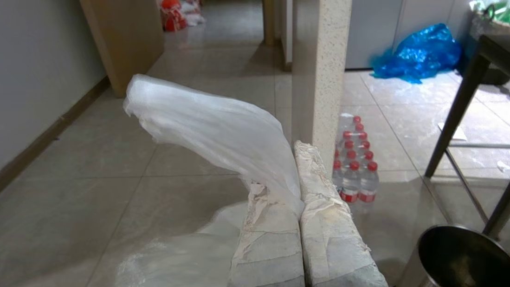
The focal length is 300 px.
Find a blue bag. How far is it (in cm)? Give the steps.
Pixel: (414, 53)
Edges: (371, 75), (458, 41)
Apparent span = sqrt((458 - 371)^2 + (75 - 41)^2) = 93 px
Real span: about 63.1 cm
Depth = focal length * real span / apparent span = 300 * 63.1 / 93 = 203.5 cm
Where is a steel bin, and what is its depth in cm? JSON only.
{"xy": [467, 274], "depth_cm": 71.5}
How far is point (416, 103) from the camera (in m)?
1.797
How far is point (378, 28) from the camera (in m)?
2.022
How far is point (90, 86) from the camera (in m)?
1.974
